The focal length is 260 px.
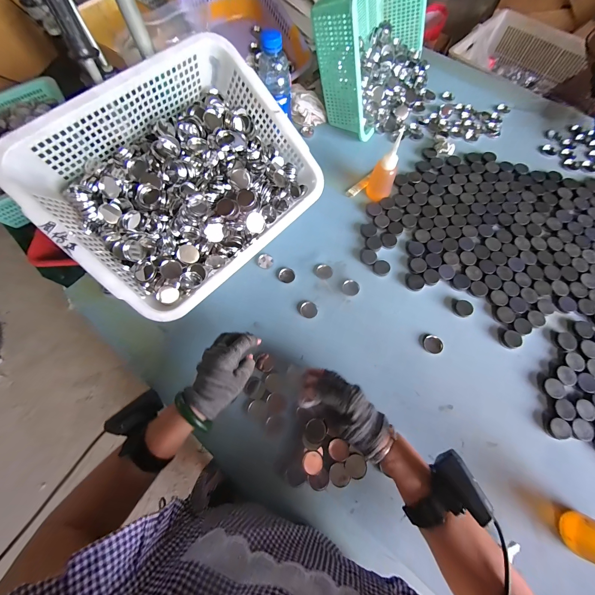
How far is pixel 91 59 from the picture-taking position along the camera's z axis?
381 millimetres

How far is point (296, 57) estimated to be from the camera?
714 mm

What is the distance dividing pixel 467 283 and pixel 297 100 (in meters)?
0.613

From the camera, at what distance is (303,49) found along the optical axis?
2.261ft

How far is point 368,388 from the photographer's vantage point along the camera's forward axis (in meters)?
0.472

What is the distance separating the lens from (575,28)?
48.91 inches

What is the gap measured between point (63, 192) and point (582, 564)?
0.995 meters

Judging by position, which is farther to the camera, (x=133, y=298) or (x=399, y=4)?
(x=399, y=4)

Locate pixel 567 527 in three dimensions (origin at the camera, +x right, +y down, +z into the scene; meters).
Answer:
(0.403, 0.344, 0.385)

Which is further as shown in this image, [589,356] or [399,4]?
[399,4]

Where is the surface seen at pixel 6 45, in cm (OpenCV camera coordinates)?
(-79.5, -68.8, 70.3)

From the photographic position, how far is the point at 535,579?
37.5 cm

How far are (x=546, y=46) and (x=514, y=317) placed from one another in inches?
72.14

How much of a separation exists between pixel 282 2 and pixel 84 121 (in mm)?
643

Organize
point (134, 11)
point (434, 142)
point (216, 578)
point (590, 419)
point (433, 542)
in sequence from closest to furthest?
point (216, 578) → point (433, 542) → point (134, 11) → point (590, 419) → point (434, 142)

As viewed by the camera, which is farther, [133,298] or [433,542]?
[133,298]

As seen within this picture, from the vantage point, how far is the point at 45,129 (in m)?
0.366

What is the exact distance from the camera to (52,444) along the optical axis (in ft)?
3.614

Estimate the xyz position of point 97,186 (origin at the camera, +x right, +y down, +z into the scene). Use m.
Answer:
(-0.339, -0.188, 0.437)

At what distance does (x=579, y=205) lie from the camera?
0.588 m

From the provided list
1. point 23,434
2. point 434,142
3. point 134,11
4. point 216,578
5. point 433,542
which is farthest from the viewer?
point 23,434

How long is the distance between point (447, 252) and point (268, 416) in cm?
48.9

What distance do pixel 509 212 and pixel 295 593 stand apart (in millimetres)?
750
